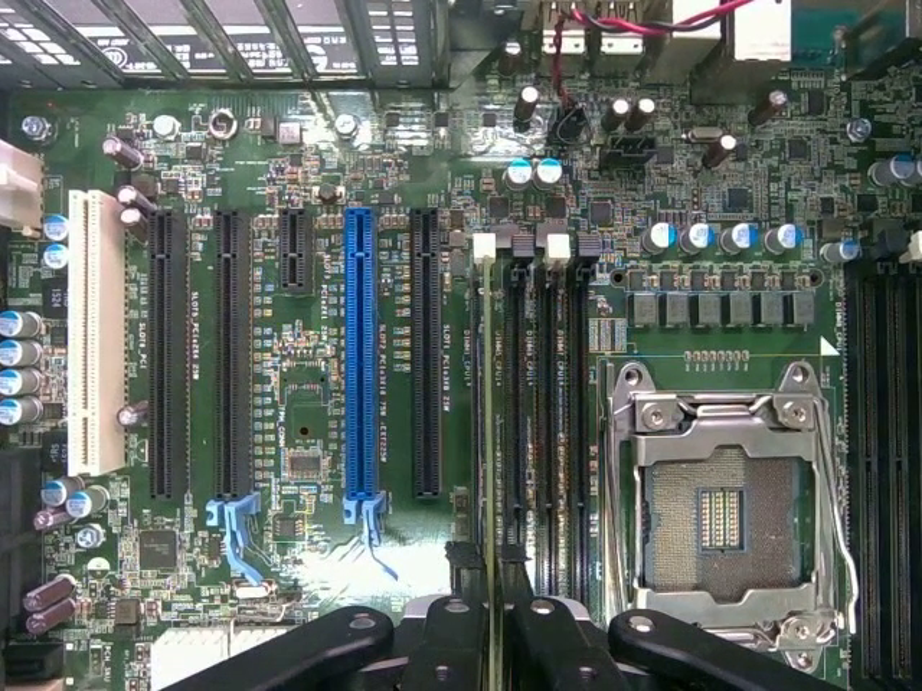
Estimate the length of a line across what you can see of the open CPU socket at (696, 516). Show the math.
True size ≈ 7.6 cm
Opposite edges: (605, 517), (840, 515)
Size in pixels = √((840 - 605)² + (517 - 515)²) = 235 px
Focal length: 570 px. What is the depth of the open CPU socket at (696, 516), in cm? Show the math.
Depth = focal length · true size / size in pixels = 570 · 7.6 / 235 = 18.4 cm
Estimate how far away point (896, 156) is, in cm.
18.9
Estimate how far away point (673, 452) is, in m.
0.178
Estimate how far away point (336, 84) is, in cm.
18.3
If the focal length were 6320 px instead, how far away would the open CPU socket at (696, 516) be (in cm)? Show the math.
Depth = focal length · true size / size in pixels = 6320 · 7.6 / 235 = 204.4 cm
